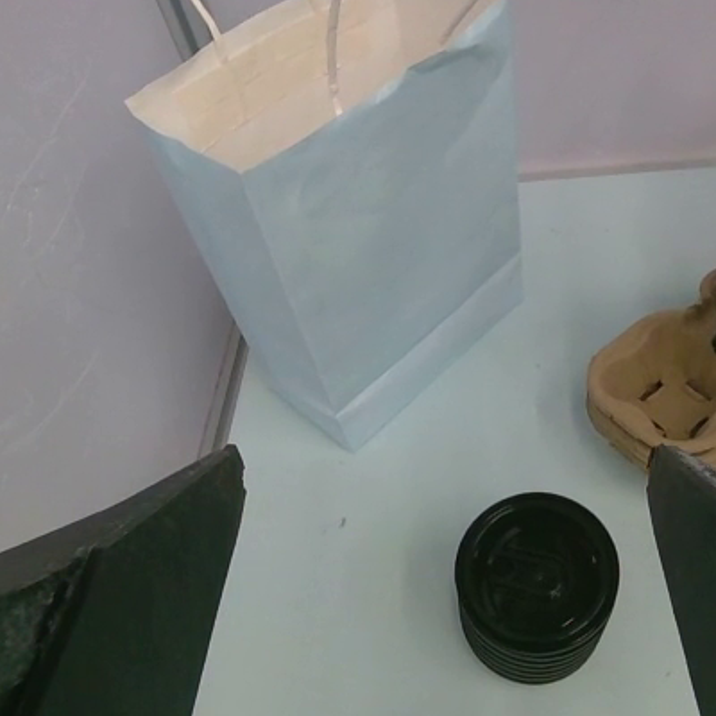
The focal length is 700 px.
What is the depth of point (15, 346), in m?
0.402
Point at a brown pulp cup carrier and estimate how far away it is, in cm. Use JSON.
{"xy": [661, 387], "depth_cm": 50.4}
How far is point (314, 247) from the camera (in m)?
0.392
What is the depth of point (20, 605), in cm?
7.4
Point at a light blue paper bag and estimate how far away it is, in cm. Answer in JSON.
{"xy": [339, 172], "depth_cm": 37.1}
